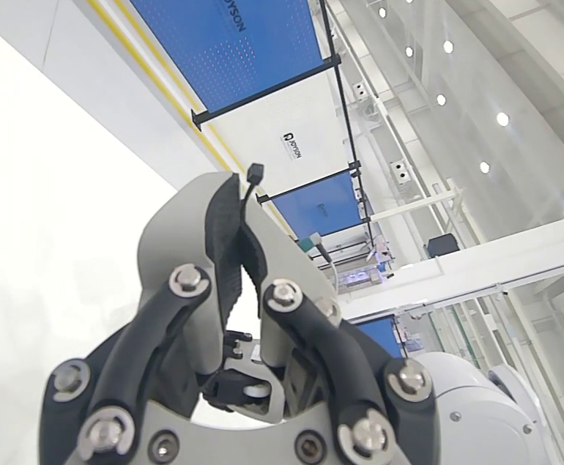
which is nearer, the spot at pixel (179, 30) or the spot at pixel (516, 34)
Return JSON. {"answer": "spot at pixel (179, 30)"}
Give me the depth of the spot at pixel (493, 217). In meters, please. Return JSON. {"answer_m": 5.61}
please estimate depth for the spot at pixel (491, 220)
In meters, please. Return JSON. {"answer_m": 5.61}
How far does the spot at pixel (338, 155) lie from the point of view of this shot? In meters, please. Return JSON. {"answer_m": 3.58}
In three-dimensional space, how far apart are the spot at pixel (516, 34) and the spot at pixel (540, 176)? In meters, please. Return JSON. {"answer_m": 1.86}
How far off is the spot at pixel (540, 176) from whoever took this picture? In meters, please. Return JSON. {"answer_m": 4.89}
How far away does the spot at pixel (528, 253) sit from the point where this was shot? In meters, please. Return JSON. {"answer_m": 4.65}
